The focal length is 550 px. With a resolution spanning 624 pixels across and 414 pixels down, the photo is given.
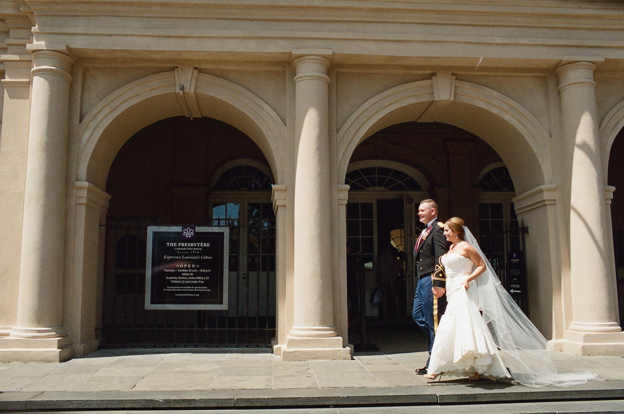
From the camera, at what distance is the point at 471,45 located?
25.3ft

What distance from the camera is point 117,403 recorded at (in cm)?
492

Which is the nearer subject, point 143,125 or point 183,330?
point 143,125

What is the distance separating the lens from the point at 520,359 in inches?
213

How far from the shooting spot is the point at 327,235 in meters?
7.27

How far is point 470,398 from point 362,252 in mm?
7286

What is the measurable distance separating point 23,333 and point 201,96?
3.93 metres

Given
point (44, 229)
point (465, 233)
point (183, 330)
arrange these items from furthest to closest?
point (183, 330), point (44, 229), point (465, 233)

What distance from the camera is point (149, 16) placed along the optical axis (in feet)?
24.6

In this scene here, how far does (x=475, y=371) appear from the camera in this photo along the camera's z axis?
5.45 metres

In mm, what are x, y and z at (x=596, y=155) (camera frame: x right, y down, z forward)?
(3998, -728, 7719)

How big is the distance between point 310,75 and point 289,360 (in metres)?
3.76

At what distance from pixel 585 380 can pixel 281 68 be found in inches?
214

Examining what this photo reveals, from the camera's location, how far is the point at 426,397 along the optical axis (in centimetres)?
502

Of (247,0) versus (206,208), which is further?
(206,208)

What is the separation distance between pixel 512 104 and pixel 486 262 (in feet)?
10.8

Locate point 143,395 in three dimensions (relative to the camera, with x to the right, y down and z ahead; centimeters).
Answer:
(-155, 173, 503)

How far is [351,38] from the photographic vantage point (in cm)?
756

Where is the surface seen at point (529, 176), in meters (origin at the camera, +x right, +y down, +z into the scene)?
(3.34, -0.46, 8.44)

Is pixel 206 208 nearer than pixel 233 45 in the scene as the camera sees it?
No

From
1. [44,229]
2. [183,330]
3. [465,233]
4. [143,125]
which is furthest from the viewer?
[183,330]

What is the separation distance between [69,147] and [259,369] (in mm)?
4053

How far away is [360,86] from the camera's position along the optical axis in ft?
26.2
